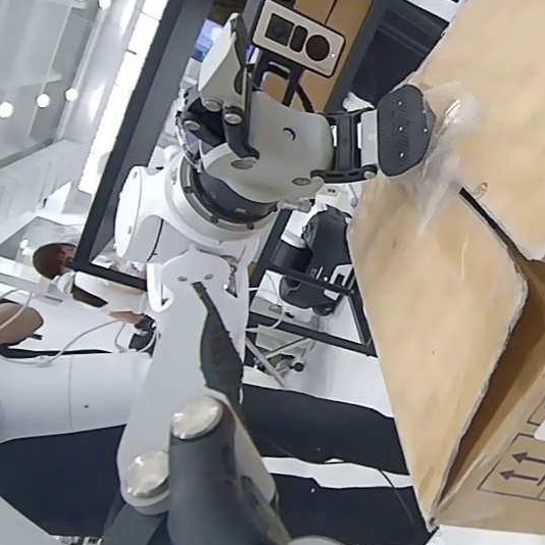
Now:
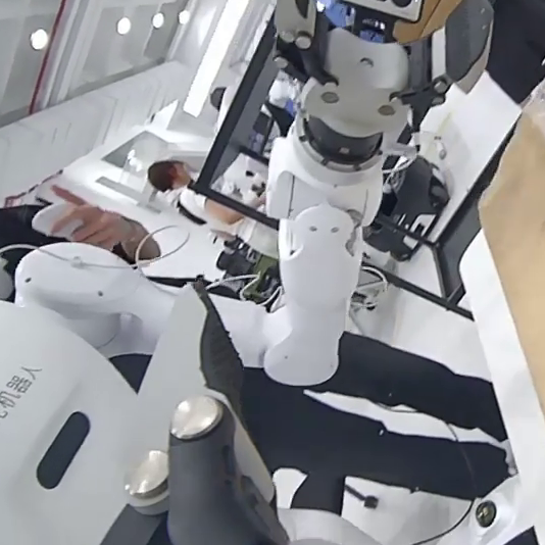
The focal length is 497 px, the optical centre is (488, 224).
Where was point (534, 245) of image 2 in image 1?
[388, 264]
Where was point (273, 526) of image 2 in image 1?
on the gripper
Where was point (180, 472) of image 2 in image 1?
on the gripper
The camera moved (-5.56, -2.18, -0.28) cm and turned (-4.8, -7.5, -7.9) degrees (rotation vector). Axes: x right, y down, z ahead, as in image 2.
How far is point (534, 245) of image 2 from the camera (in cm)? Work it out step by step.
Match in image 1: (388, 264)
Lens distortion: small
Corrected for the turn = (388, 264) rotated by (4.8, 7.5, 7.9) degrees = (453, 213)
Shift in x = 453 - 534 = -81 px
Pixels from centre = 453 - 488 = -35 px
Depth = (focal length · move right - pixels from centre · move ahead) / shift = (497 · (-5.56) - (-35) · (-0.28)) / (-81) = (-2763.32 - 9.8) / (-81) = -2773.12 / (-81) = 34.2 cm
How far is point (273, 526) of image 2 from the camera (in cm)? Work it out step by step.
Match in image 1: it moves with the camera, so can't triangulate
Estimated depth ≈ 6.7 cm
